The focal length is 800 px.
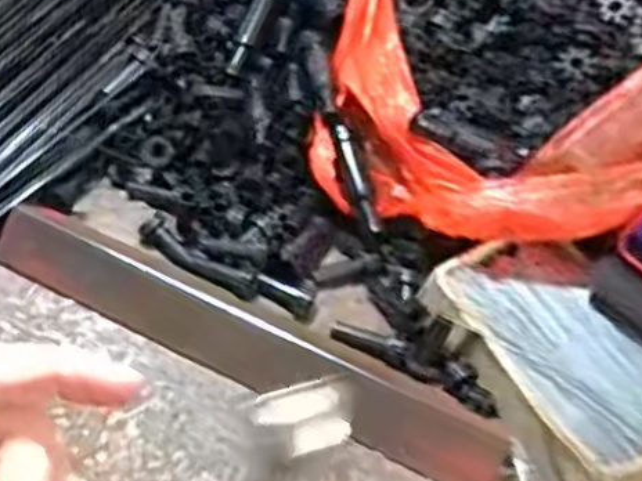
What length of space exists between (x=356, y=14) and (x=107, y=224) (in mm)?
194

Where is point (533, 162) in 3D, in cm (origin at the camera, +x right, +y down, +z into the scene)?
(10.2, -4.1, 44.9)

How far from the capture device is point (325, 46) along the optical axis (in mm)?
516

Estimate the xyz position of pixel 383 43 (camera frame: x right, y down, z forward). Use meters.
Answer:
(0.033, -0.114, 0.483)

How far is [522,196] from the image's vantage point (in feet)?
1.486

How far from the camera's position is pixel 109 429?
1.355 ft

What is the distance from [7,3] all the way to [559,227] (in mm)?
345

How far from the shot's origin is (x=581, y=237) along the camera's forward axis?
47.0cm

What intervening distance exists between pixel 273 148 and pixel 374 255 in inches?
3.41

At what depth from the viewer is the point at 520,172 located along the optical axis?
1.478 ft

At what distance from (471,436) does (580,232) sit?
4.70 inches

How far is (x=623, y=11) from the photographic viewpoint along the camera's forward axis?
0.507 meters

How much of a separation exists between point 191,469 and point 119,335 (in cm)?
8.2

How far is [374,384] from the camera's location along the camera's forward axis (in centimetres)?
45.5

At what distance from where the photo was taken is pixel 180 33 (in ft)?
1.691

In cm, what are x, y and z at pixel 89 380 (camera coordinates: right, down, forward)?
(-6.3, 3.9, 21.5)

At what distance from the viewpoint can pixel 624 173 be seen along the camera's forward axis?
454 mm
